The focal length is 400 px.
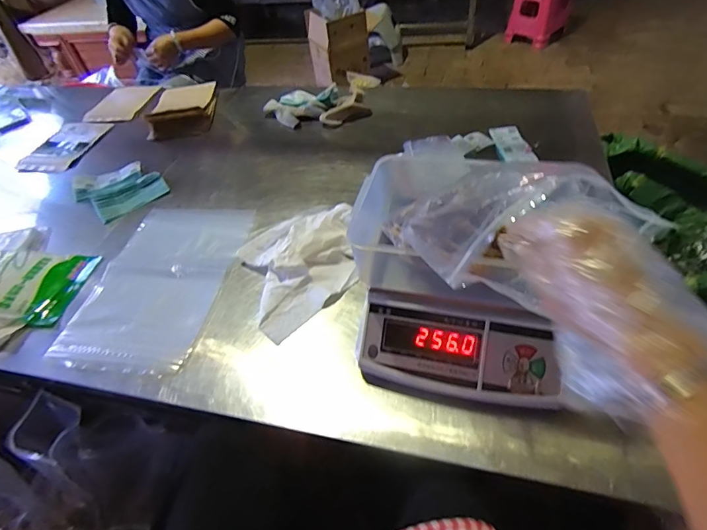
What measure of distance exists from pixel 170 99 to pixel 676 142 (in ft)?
6.565

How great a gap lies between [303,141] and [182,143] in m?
0.367

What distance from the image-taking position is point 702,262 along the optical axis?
2.780 ft

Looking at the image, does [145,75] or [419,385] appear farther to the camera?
[145,75]

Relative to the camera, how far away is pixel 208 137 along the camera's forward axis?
48.79 inches

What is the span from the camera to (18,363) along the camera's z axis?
647 mm

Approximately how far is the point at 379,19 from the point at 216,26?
1.276 meters

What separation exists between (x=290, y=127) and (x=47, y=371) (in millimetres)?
775

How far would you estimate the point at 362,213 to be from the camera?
531mm

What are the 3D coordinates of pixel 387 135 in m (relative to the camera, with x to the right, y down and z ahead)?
(0.085, -0.319, 0.982)

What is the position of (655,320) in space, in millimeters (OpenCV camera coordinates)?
(163, 30, 214)

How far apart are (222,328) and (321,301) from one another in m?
0.162

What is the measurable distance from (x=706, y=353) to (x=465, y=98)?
100.9cm

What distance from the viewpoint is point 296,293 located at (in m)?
0.680

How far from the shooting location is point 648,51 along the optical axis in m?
2.197

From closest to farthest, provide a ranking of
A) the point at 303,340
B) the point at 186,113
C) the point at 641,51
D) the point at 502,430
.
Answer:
the point at 502,430, the point at 303,340, the point at 186,113, the point at 641,51

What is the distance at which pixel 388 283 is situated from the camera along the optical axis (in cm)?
54.2

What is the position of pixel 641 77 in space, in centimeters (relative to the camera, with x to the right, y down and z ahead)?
(149.4, -97.4, 203.7)

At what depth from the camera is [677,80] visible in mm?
1967

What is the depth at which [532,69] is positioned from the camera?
90.74 inches

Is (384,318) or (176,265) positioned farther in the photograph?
(176,265)

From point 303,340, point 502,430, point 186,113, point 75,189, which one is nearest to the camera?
point 502,430

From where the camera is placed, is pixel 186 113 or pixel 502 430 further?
pixel 186 113
